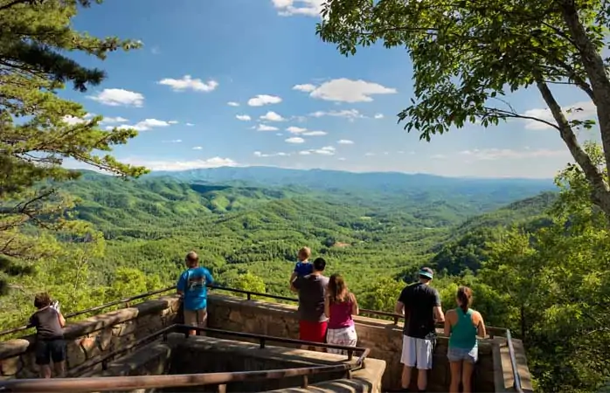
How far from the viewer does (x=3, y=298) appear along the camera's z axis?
10.7 metres

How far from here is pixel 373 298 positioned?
30.7m

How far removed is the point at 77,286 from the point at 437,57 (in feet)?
85.5

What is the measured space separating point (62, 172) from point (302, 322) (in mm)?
7473

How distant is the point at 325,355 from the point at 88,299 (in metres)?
22.8

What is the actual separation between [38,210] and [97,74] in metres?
6.25

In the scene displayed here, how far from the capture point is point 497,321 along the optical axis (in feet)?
60.1

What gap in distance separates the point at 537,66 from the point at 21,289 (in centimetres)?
1293

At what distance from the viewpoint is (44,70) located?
6.87 metres

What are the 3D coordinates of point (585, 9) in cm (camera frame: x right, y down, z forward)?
(373, -249, 515)

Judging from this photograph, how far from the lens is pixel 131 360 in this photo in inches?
191

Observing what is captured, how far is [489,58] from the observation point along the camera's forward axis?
4.64 meters

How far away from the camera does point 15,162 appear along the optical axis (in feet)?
27.6

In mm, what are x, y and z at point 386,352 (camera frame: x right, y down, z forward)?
(1193, 2277, 5660)

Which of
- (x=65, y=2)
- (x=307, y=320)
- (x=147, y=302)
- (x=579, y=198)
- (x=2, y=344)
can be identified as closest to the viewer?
(x=2, y=344)

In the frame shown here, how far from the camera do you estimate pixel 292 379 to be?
15.0 feet

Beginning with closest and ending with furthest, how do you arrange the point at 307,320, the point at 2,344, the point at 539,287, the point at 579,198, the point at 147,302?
the point at 2,344
the point at 307,320
the point at 147,302
the point at 579,198
the point at 539,287

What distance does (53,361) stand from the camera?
4.43 meters

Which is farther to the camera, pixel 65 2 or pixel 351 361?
pixel 65 2

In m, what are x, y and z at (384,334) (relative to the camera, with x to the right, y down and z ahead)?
(1.17, 2.01, 5.66)

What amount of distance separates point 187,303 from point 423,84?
4858mm

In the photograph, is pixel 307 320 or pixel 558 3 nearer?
pixel 558 3

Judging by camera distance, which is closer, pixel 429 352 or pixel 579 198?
pixel 429 352
